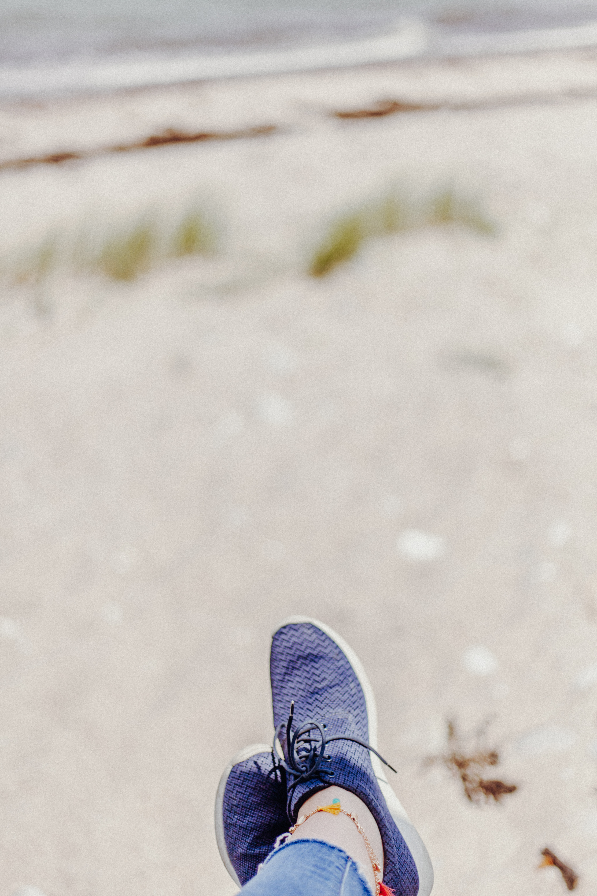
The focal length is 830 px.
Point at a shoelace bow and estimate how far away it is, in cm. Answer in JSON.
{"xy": [309, 754], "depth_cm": 74.8}
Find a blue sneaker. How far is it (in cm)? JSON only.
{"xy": [249, 812], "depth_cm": 73.9}
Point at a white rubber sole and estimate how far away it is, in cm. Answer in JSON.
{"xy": [219, 803], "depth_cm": 72.4}
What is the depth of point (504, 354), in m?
1.08
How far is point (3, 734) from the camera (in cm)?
76.8
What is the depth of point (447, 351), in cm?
110.3
